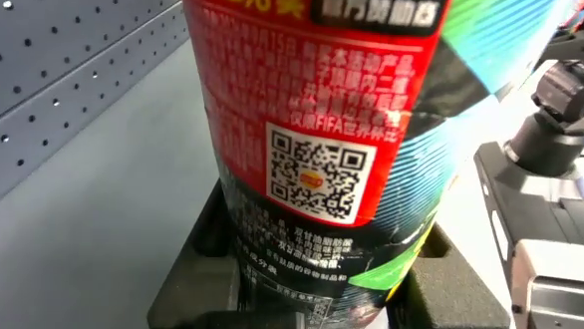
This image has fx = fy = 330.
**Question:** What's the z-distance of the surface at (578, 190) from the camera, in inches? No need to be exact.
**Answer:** 18

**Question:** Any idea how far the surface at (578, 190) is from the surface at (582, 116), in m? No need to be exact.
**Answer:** 0.12

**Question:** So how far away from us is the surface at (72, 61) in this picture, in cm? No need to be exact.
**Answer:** 28

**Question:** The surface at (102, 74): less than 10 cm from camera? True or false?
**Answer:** False

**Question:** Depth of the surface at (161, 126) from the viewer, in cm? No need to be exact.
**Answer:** 32

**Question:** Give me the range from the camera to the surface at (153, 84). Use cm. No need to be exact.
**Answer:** 38

